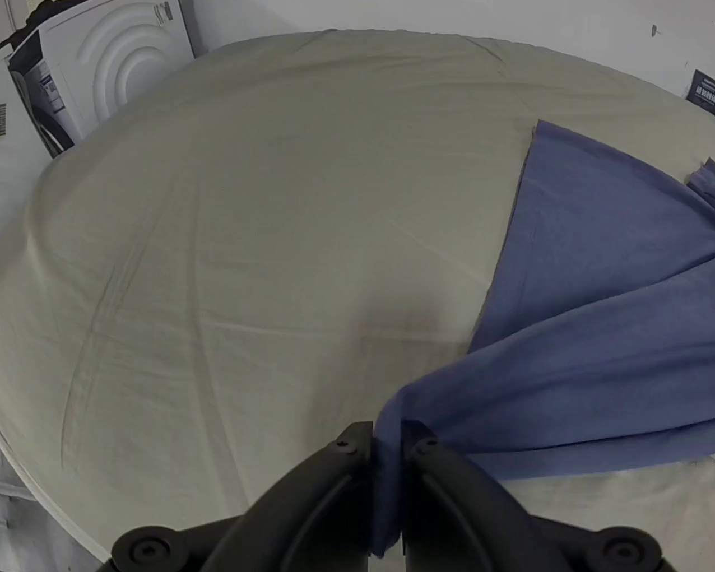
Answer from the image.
[INFO] viewer distance to pixel (320, 465) (inches): 3.1
[INFO] viewer distance to pixel (191, 117) (inches): 16.0
[INFO] viewer distance to pixel (262, 270) (inches): 8.4
[INFO] viewer distance to pixel (642, 247) (inches): 6.8
[INFO] viewer distance to pixel (204, 206) (inches): 10.4
[INFO] viewer distance to pixel (181, 314) (inches): 7.9
